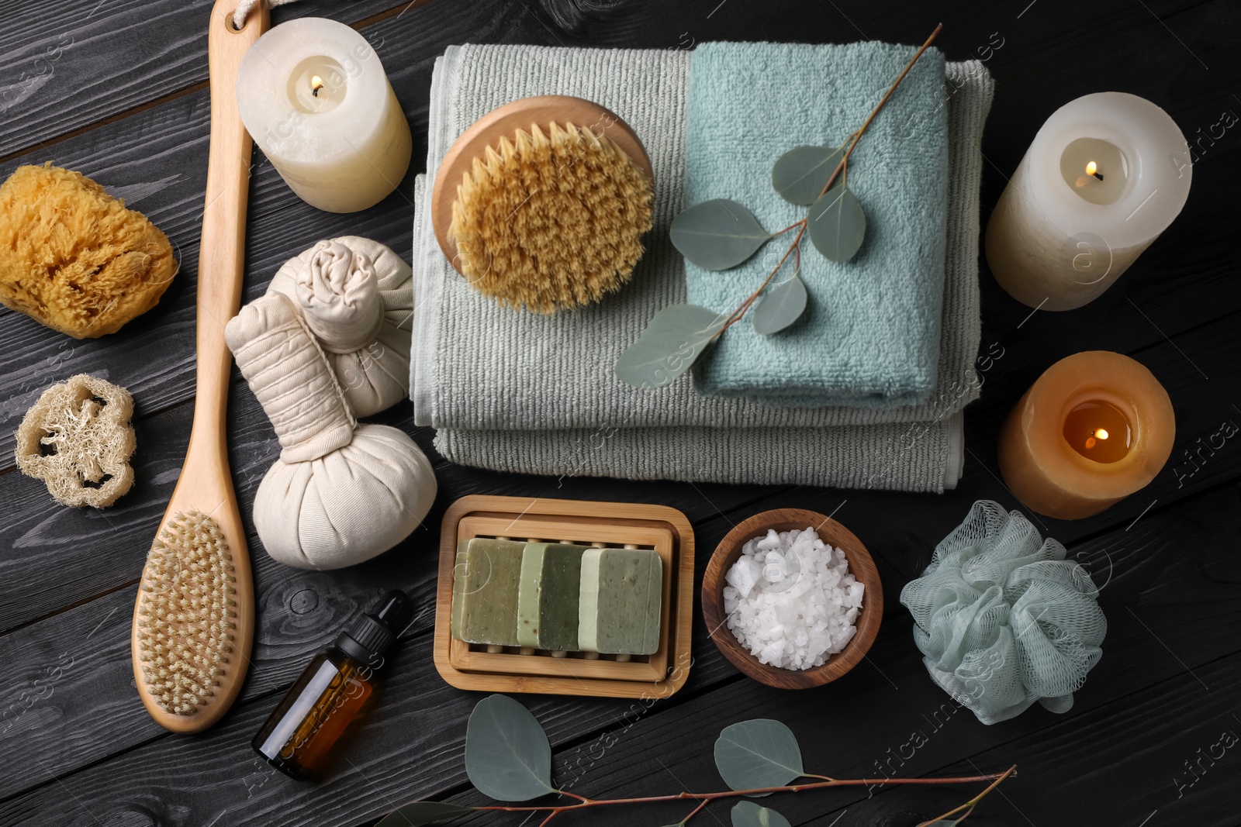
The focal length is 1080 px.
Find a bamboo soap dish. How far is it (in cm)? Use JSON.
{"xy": [579, 532], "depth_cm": 59.5}
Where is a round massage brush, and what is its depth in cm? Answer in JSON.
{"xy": [545, 202], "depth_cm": 48.4}
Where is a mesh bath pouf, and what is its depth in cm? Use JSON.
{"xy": [1005, 616], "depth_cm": 53.2}
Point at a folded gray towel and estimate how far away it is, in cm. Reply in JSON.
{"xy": [575, 353], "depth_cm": 53.6}
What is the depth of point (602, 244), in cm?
49.8
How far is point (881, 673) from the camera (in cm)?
59.5
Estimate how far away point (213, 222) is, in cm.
61.5
